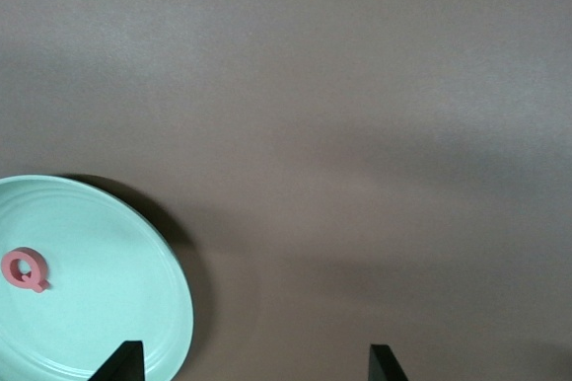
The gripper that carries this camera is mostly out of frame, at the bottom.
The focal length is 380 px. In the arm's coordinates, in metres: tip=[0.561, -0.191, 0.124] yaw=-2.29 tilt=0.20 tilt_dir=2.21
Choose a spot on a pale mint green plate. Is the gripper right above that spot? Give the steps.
Pale mint green plate: at (102, 314)
Spot straight below the gripper: (274, 252)
Gap right in the picture ≈ -0.142 m
Gap up in the picture ≈ -0.054 m
Picture right, in the arm's axes = (cos(yaw), sin(yaw)) = (cos(-2.29), sin(-2.29)) = (-0.659, -0.752)
Picture up, in the arm's axes = (-sin(yaw), cos(yaw)) = (0.752, -0.659)
Move = gap right × picture right + gap up × picture up = -0.142 × (-0.659, -0.752) + (-0.054) × (0.752, -0.659) = (0.053, 0.142) m
New position = tip + move = (0.561, -0.191) + (0.053, 0.142) = (0.614, -0.049) m
Distance to move = √(0.053² + 0.142²) = 0.152 m
Lined up (within 0.02 m)? 0.152 ≥ 0.02, so no
